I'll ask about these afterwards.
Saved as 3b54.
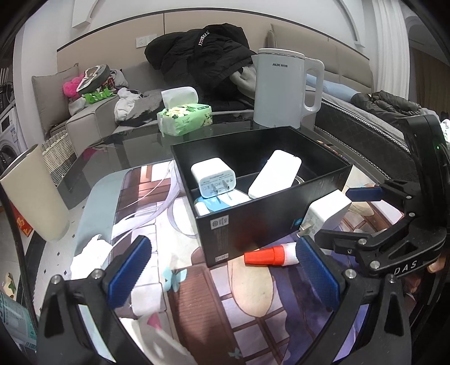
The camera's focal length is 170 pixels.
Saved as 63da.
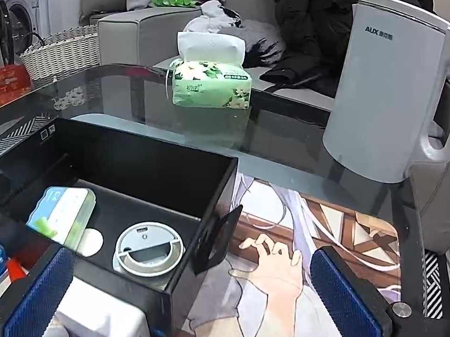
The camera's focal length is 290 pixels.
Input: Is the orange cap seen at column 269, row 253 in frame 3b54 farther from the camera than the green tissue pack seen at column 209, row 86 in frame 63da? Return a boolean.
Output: false
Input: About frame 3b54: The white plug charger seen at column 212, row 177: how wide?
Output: 0.041 m
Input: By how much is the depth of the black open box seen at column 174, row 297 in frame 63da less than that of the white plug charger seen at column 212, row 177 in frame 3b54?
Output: 0.058 m
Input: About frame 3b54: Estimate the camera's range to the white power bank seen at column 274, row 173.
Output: 0.195 m
